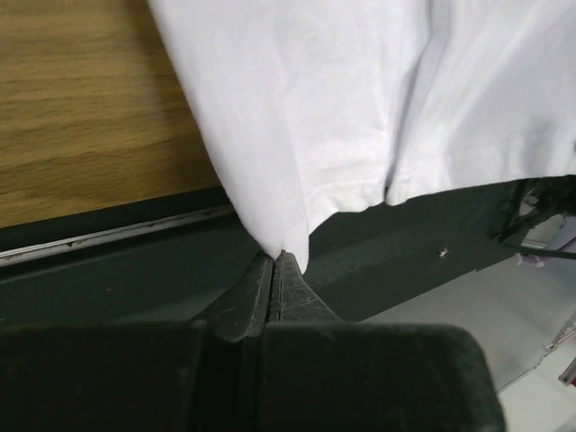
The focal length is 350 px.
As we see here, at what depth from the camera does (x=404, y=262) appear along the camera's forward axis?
0.908 ft

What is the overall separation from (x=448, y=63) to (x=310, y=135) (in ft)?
0.281

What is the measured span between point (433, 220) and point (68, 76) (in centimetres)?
24.3

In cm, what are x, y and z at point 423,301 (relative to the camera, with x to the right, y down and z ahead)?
(12.5, 7.6, 33.1)

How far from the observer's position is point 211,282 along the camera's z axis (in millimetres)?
191

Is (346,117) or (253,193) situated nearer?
(253,193)

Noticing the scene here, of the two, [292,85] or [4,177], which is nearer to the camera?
[4,177]

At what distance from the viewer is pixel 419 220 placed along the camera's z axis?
259mm

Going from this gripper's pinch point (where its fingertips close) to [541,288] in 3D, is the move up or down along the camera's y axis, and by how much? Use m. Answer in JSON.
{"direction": "down", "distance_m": 0.082}

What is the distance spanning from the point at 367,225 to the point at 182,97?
14.2cm

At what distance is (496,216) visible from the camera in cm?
31.7

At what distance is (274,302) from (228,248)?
99 mm

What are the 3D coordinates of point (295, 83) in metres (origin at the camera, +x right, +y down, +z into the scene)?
(0.002, -0.060, 0.153)

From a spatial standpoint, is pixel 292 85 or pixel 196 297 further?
pixel 196 297

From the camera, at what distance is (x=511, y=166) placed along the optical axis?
0.232 meters

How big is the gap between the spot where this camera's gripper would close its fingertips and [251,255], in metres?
0.049

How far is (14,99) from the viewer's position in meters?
0.111

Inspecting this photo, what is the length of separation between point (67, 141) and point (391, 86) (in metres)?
0.144

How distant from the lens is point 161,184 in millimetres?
149

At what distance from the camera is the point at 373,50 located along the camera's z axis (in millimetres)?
161

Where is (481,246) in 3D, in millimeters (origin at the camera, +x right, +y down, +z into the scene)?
(182, 24, 332)

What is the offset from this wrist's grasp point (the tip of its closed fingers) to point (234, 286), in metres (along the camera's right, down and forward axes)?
(-0.011, 0.003, -0.044)

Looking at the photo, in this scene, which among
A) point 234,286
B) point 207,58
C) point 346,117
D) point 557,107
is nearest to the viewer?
point 234,286

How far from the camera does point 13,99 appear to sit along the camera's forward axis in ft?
0.365

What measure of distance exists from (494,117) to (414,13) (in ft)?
0.301

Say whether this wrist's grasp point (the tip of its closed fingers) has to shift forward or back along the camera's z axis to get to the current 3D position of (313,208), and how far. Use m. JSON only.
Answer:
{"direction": "forward", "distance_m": 0.035}

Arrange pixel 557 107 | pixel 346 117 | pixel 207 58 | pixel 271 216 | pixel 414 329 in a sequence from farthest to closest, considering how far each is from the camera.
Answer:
pixel 557 107, pixel 346 117, pixel 271 216, pixel 207 58, pixel 414 329
